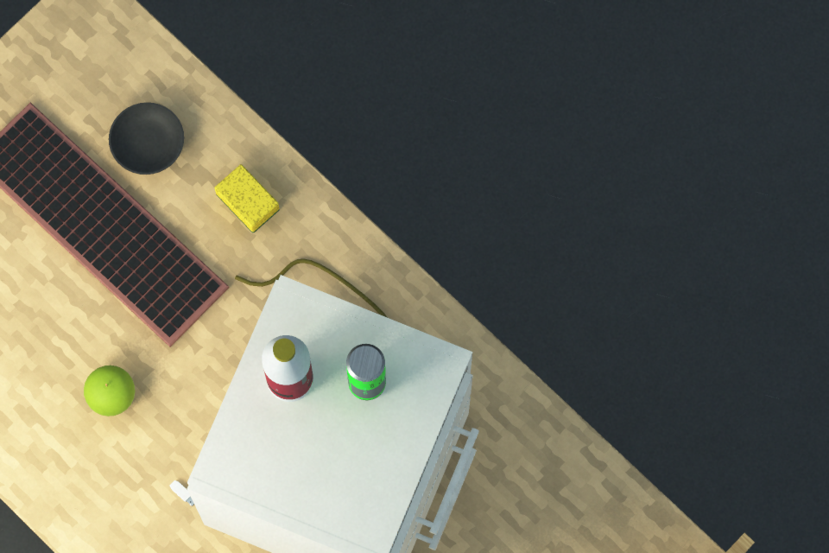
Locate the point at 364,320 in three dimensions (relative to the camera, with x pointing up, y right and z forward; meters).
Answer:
(-0.062, -0.070, 3.755)

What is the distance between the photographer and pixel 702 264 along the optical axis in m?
5.023

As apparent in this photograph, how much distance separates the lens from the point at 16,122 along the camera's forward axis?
4145 millimetres

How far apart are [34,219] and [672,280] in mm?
1405

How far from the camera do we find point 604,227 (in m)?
5.041

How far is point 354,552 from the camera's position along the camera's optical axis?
3.673 metres

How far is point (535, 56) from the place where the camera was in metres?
5.125

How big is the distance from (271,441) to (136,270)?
50.1 cm

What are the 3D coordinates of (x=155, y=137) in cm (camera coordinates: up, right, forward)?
(21.7, -40.5, 415.3)

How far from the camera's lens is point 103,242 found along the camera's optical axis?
13.454ft

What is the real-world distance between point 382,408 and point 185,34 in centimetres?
160.4

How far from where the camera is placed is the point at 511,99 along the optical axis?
5103 mm

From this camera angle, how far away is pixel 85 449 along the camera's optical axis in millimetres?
4035

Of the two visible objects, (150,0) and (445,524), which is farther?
(150,0)

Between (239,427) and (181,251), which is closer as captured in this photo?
(239,427)

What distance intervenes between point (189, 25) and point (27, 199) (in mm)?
1101

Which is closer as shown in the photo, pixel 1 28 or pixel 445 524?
pixel 445 524

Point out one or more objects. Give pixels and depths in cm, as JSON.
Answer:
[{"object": "keyboard", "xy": [104, 226], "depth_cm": 410.7}, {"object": "bowl", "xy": [146, 138], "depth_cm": 415.3}]
